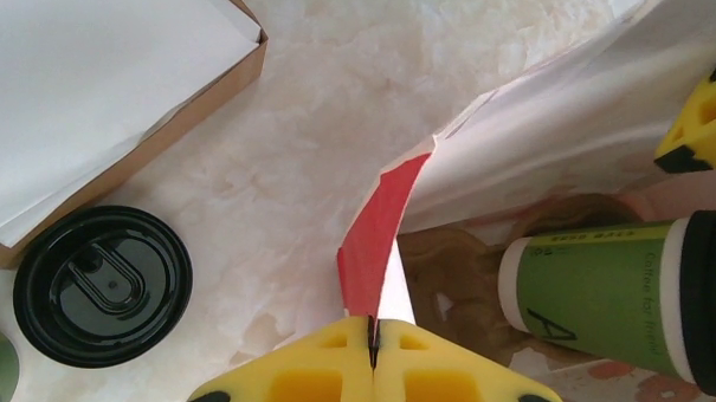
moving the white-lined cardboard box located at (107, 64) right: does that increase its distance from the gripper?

no

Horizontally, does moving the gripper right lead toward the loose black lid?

no

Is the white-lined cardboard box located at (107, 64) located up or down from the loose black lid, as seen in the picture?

up

